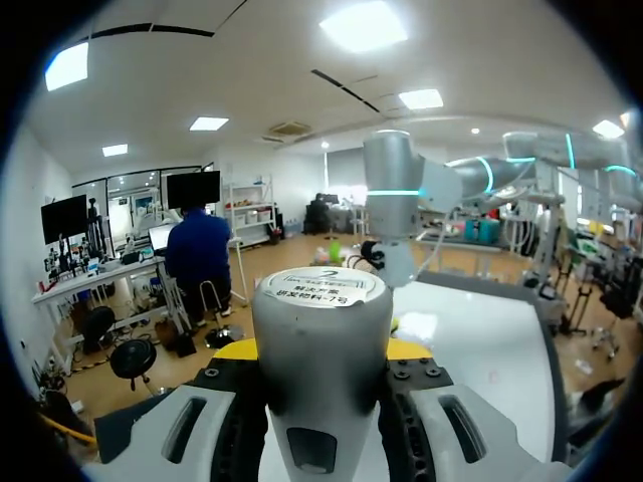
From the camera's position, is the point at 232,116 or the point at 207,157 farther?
the point at 207,157

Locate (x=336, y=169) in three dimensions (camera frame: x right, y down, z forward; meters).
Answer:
(0.257, -2.229, 5.672)

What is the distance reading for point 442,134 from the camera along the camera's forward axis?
11.969ft

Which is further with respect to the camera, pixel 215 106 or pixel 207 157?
pixel 207 157

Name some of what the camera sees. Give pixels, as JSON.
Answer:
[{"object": "grey probe", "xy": [319, 322]}]

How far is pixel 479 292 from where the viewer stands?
0.590 meters

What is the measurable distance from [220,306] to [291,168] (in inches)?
188.96

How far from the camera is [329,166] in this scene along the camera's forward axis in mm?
5755

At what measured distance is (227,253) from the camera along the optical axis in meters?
1.388

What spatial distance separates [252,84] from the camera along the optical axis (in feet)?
6.486

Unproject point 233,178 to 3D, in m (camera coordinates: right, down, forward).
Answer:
(-2.183, -1.653, 4.456)

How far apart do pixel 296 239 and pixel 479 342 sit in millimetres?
5188

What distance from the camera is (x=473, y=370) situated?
11.57 inches

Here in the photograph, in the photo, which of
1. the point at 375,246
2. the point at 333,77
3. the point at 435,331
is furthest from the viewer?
the point at 333,77

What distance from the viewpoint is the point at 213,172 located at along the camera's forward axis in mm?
1923

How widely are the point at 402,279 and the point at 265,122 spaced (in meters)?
4.043

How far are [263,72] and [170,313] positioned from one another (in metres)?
2.774

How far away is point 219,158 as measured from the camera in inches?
163.42
